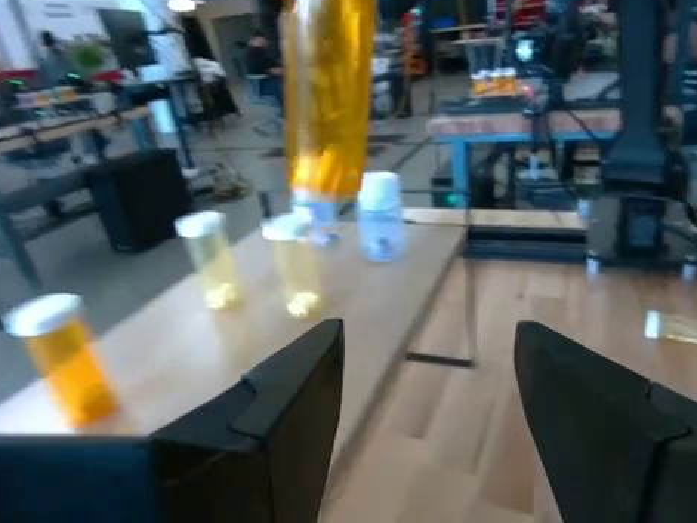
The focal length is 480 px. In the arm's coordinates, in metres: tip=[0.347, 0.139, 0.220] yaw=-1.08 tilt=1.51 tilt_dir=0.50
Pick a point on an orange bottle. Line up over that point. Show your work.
Orange bottle: at (67, 359)
Going straight down, the gripper lands: below the image
Error right in the image ≈ -0.175 m
Error up in the image ≈ 0.096 m
Image right, in the arm's axes = (cos(yaw), sin(yaw)) = (cos(-1.08), sin(-1.08)) = (0.471, -0.882)
Image up, in the arm's axes = (-sin(yaw), cos(yaw)) = (0.882, 0.471)
Move = error right × image right + error up × image up = -0.175 × (0.471, -0.882) + 0.096 × (0.882, 0.471) = (0.002, 0.200) m
Target = tip + move = (0.347, 0.139) + (0.002, 0.200) = (0.349, 0.339) m
Length of the move = √(0.002² + 0.200²) = 0.200 m
Lined up before the move (within 0.02 m)? 0.200 ≥ 0.02, so no
